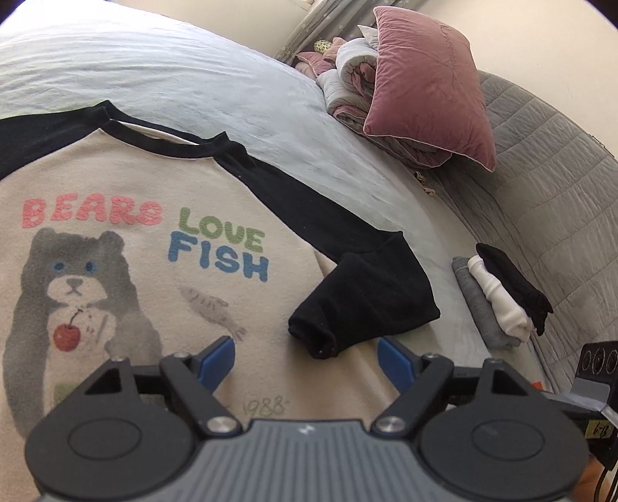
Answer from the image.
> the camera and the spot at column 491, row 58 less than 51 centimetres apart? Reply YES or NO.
NO
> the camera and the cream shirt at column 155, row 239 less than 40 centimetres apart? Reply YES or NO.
YES
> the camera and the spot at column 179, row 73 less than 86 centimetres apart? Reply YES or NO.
YES
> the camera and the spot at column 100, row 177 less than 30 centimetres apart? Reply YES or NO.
YES
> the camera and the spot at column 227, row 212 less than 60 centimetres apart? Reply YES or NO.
YES
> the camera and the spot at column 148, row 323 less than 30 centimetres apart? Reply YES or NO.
YES
